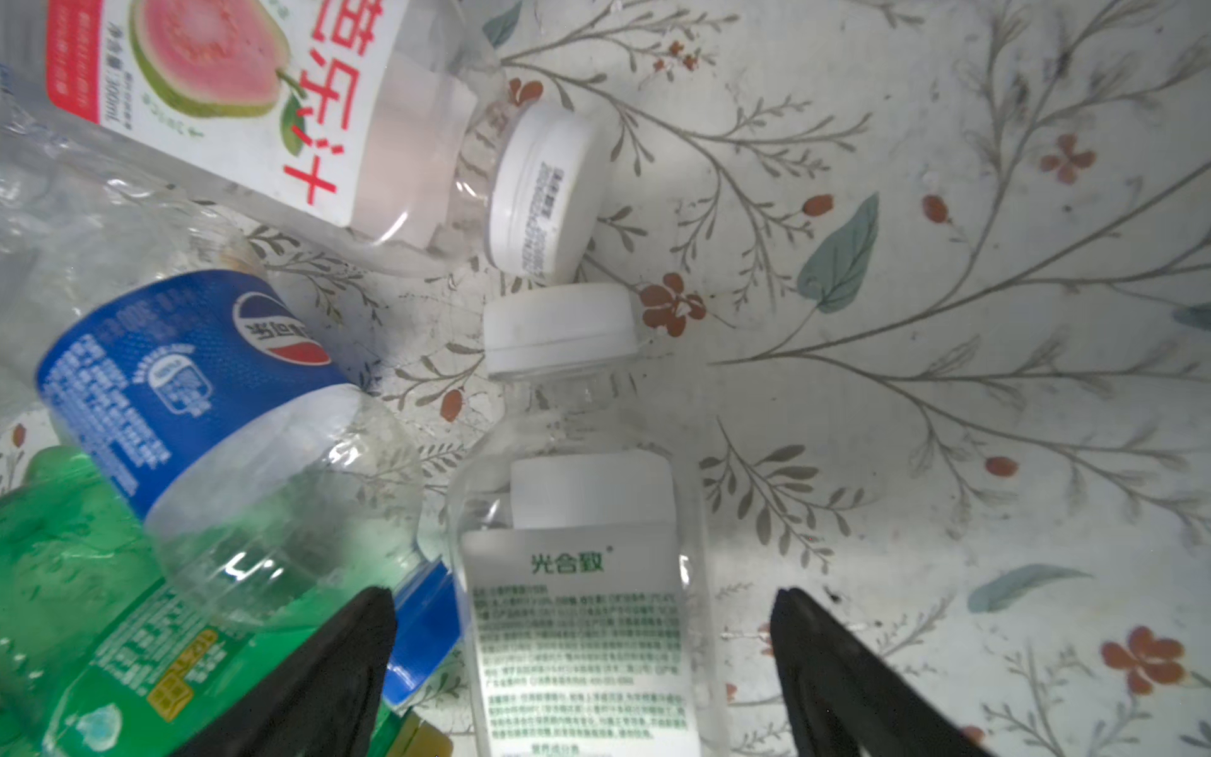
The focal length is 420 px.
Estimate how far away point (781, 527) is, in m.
0.132
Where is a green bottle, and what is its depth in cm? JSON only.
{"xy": [120, 671], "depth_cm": 10.4}
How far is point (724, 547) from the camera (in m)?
0.135
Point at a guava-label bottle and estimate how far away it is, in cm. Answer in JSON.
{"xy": [574, 500], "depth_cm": 9.7}
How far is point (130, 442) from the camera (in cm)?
9.5
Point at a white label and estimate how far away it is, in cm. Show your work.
Location: (582, 648)
Endpoints: (476, 656), (686, 632)
Size in pixels = sqrt((686 - 476)**2 + (656 - 632)**2) = 211 px
Actual size ~ 5.1 cm
Depth = focal length * actual size / size in pixels = 420 * 5.1 / 211 = 10.2 cm
